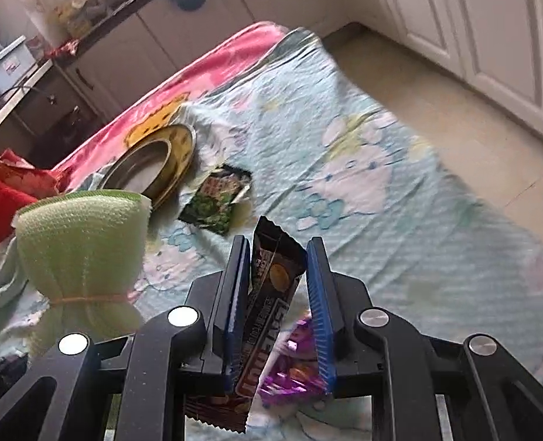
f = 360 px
depth reading for the spot at x=378, y=161 = 30cm.
the spot at x=372, y=13 rearward offset from the spot at x=388, y=284 = 102cm.
farther-by the spot at x=341, y=43 vs the spot at x=399, y=357 = 149cm.
farther from camera (the spot at x=475, y=54 vs the spot at x=425, y=76) = The spot at x=425, y=76.
